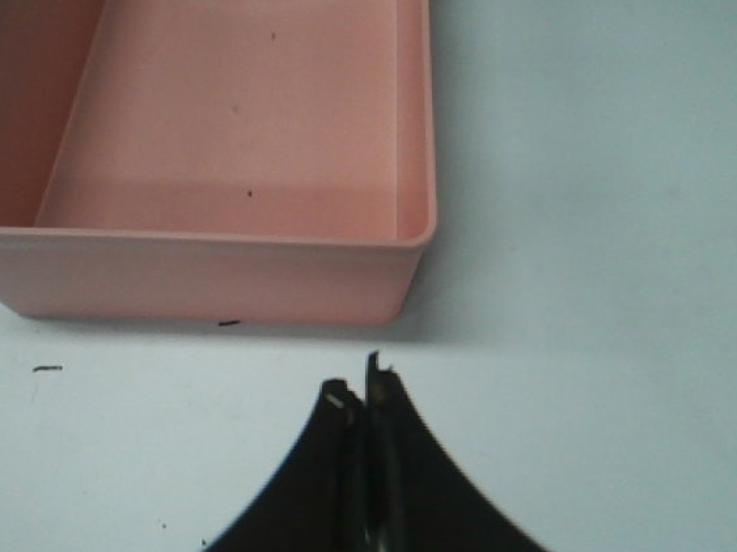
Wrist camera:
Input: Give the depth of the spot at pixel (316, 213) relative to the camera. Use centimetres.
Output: Roughly 39.3 centimetres from the viewpoint.
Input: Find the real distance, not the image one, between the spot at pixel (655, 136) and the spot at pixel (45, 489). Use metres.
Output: It comes to 0.416 metres.
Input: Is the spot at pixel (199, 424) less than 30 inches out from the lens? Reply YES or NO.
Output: YES.
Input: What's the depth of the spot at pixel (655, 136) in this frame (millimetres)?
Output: Approximately 435 millimetres.
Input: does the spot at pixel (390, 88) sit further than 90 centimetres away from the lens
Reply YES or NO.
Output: NO.
